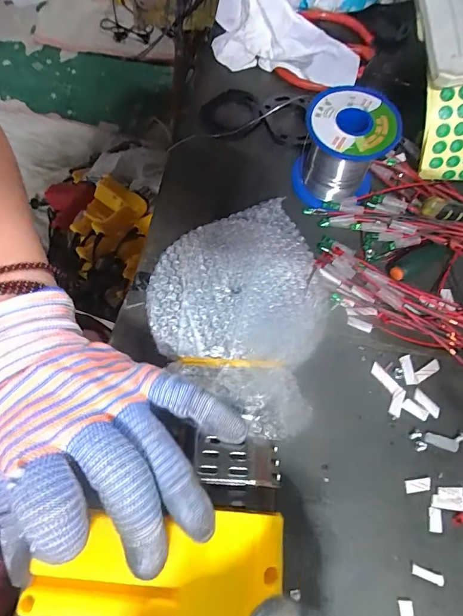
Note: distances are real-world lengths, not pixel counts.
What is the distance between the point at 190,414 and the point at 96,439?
0.154 ft

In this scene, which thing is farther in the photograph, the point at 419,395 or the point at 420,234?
the point at 420,234

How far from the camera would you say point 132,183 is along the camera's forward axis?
1003 mm

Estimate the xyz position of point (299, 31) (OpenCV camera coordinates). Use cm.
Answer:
(6.5, -26.3, 35.8)

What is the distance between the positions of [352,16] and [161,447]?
1.533 ft

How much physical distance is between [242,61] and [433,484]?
1.292 ft

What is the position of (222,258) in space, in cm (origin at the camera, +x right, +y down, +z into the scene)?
(-0.6, -3.5, 26.9)

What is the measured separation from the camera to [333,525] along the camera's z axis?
228 millimetres

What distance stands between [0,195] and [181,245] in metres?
0.127

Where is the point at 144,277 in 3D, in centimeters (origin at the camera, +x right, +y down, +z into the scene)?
(-6.6, -2.3, 28.4)

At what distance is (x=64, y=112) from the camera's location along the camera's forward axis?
1.474 meters

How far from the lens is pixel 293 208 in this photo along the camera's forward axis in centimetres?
31.3

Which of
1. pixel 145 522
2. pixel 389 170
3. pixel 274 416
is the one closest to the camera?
pixel 145 522

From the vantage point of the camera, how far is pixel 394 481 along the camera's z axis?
0.238 meters

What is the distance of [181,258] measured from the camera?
0.887ft

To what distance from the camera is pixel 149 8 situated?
86.8 cm

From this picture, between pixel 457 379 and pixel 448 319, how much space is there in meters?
0.043

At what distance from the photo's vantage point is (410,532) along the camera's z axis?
22.7 cm

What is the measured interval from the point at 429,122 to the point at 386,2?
0.600 ft

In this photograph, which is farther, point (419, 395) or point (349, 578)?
point (419, 395)

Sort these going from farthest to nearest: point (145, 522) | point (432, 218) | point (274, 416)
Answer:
point (432, 218) > point (274, 416) > point (145, 522)

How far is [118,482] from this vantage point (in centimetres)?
15.4
